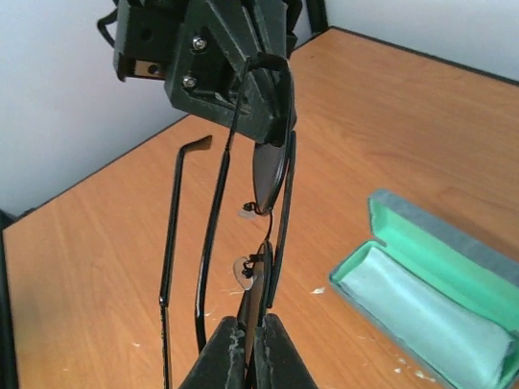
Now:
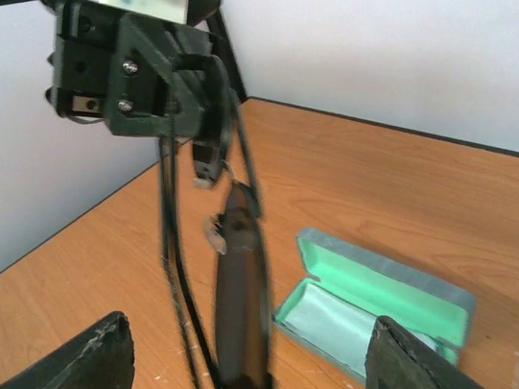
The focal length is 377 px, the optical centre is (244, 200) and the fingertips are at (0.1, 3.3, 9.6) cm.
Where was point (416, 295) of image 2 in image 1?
[500, 284]
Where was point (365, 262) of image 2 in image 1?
[444, 239]
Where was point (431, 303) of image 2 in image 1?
[516, 296]
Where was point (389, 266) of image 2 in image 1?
[474, 248]
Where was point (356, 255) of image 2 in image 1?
[434, 229]
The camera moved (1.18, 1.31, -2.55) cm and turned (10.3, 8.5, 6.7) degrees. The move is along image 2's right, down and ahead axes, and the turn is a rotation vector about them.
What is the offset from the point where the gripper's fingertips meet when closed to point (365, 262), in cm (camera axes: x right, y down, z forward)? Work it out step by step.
In image 1: (444, 239)
Lens distortion: small, but there's too little parallax to triangulate reliably
Depth by eye ≈ 32.5 cm
Right of the camera = (x − centre x) × depth / focal length = (365 − 244) × 32.5 / 377 = 10.4 cm
Down from the camera = (y − centre y) × depth / focal length = (262 − 200) × 32.5 / 377 = 5.3 cm
Offset = (right, down, depth) − fingertips = (10.4, 5.3, 32.5) − (0.1, 3.3, 9.6) = (10.3, 2.0, 22.9) cm
If I closed now, would that point be between the fingertips? no
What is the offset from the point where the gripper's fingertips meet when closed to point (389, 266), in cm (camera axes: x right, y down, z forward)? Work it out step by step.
In image 1: (474, 248)
Lens distortion: small
Corrected for the turn = (474, 248) rotated by (-10.3, -8.5, -6.7) degrees = (417, 289)
Parallax in x = 417 − 389 = 28 px
Pixels from centre = 417 − 244 = 173 px
Depth = (focal length × move right − pixels from centre × move ahead) / parallax = (377 × 1.18 − 173 × (-2.55)) / 28 = (444.86 − (-441.15)) / 28 = 886.01 / 28 = 31.6 cm
Right of the camera = (x − centre x) × depth / focal length = (389 − 244) × 31.6 / 377 = 12.2 cm
Down from the camera = (y − centre y) × depth / focal length = (266 − 200) × 31.6 / 377 = 5.5 cm
Offset = (right, down, depth) − fingertips = (12.2, 5.5, 31.6) − (0.1, 3.3, 9.6) = (12.1, 2.2, 22.0) cm
If I closed now, would that point be between the fingertips? no
